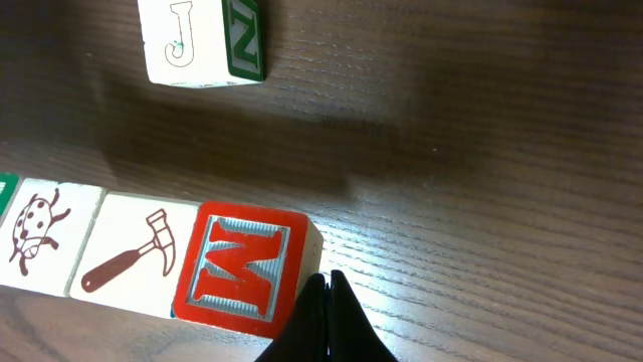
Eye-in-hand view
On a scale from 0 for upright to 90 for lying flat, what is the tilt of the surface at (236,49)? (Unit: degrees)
about 1 degree
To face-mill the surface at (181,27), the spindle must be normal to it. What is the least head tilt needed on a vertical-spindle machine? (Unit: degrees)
about 1 degree
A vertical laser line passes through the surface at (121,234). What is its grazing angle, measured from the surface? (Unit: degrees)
about 60 degrees
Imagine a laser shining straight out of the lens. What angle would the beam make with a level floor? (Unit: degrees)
about 72 degrees
